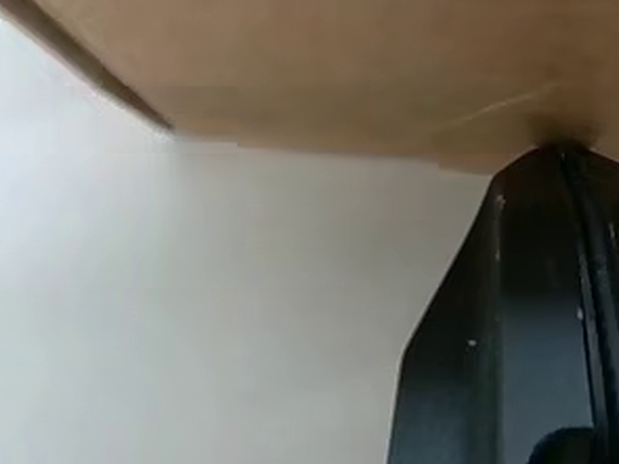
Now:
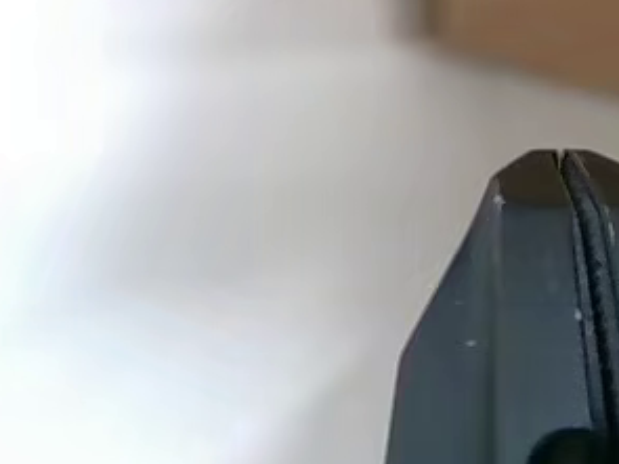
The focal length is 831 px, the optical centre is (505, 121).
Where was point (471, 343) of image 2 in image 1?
on the gripper
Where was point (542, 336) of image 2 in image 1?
on the gripper
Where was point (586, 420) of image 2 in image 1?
on the gripper
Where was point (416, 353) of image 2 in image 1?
on the gripper
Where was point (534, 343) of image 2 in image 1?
on the gripper
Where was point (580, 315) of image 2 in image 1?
on the gripper
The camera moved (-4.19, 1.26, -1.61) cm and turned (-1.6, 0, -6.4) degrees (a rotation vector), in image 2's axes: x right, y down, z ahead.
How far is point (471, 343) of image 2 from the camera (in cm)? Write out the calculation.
Same point in image 1: it moves with the camera, so can't triangulate
Depth by eye ≈ 6.3 cm
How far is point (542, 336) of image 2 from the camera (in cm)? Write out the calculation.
Same point in image 1: it moves with the camera, so can't triangulate
Depth by eye ≈ 6.2 cm
